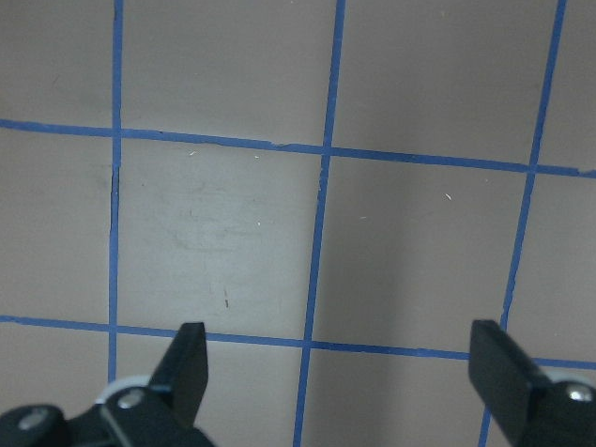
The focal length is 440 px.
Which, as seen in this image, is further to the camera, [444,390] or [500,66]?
[444,390]

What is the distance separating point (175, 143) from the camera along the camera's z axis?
1.655 ft

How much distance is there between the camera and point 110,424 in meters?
0.091

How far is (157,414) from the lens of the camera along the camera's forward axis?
0.310 feet

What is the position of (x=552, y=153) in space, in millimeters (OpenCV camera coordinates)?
(294, -81, 501)

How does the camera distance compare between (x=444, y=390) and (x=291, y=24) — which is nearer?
(x=291, y=24)

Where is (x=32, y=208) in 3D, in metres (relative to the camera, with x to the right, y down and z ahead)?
(-0.312, -0.018, 0.520)

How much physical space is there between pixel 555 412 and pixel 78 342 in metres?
0.576

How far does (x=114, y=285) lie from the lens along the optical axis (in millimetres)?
537

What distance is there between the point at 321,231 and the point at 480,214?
189 millimetres

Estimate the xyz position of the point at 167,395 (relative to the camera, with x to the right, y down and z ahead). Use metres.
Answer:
(-0.032, 0.043, 0.110)

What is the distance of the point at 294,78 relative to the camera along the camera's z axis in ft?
1.605

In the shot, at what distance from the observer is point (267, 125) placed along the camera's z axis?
1.638 ft

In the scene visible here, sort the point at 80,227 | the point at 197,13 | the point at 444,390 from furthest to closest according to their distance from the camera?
the point at 444,390
the point at 80,227
the point at 197,13

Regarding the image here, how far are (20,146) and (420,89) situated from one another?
0.460 meters

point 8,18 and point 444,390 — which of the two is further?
point 444,390

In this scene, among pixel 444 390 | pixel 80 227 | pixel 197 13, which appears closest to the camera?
pixel 197 13

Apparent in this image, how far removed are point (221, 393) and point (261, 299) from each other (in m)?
0.138

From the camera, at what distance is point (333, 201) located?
0.515m

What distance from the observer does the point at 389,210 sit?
516 millimetres

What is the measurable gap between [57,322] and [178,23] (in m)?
0.385

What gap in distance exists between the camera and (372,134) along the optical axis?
19.67 inches

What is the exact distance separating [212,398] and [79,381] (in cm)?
17.0
